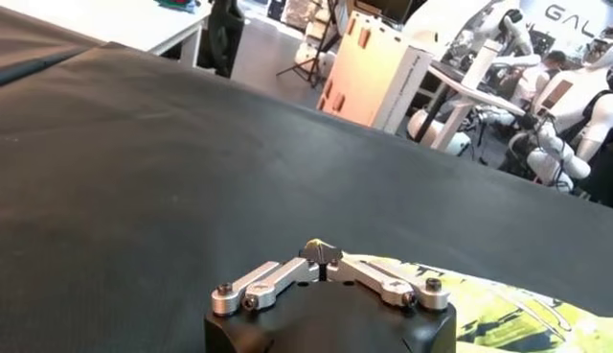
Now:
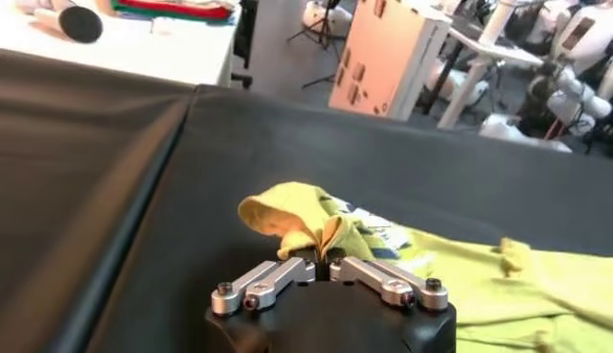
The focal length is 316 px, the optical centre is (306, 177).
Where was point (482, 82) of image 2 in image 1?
[464, 133]
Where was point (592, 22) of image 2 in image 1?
[570, 84]
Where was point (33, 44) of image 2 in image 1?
out of view
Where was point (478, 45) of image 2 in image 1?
[460, 86]
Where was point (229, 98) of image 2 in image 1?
[141, 59]
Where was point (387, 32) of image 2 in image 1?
[369, 61]
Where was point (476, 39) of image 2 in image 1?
[458, 82]
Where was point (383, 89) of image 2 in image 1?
[362, 117]
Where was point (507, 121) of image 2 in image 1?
hidden
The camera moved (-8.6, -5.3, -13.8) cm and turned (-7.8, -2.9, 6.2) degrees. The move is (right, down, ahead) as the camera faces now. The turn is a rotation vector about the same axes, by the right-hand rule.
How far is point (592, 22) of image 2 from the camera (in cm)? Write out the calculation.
In image 1: (570, 84)
Lens distortion: small
With the camera's turn undone = (570, 84) rotated by (7.8, 2.9, -6.2) degrees = (600, -3)
Shift in y = -3 - 22 = -25 px
Pixels from centre = -3 - 177 = -180 px
Depth = (focal length * move down - pixels from centre * move ahead) / shift = (316 * (-5.3) - (-180) * (-13.8)) / (-25) = (-1674.8 - 2484) / (-25) = -4158.8 / (-25) = 166.4 cm
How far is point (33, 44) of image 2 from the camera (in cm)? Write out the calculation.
In image 1: out of view, so can't triangulate
Depth by eye ~ 53.8 cm
